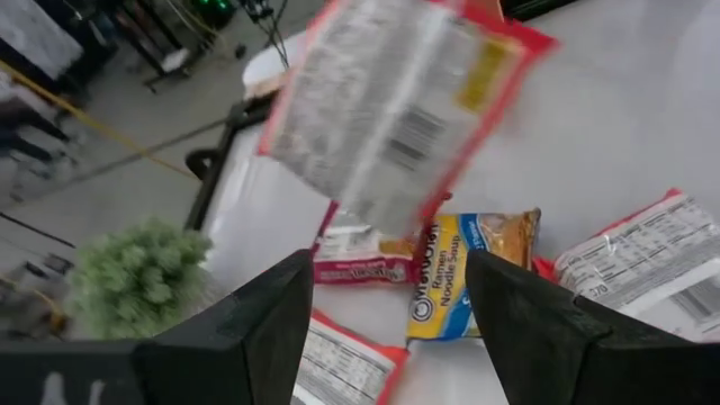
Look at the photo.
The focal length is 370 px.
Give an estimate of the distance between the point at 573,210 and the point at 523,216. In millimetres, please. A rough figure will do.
56 mm
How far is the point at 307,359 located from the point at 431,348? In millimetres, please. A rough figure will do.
107 mm
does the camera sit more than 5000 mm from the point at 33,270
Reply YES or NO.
NO
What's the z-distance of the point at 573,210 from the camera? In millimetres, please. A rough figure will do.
327 mm
